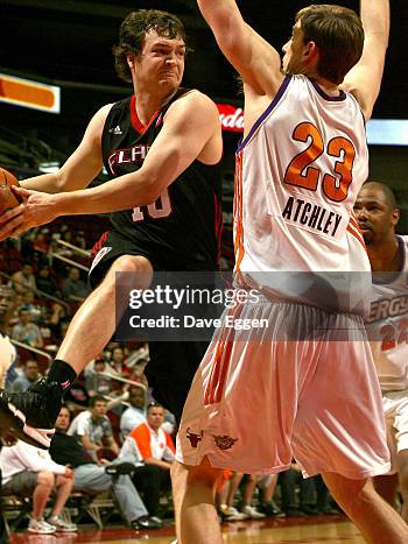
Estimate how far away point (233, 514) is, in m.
11.281
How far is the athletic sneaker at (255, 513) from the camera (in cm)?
1173.4
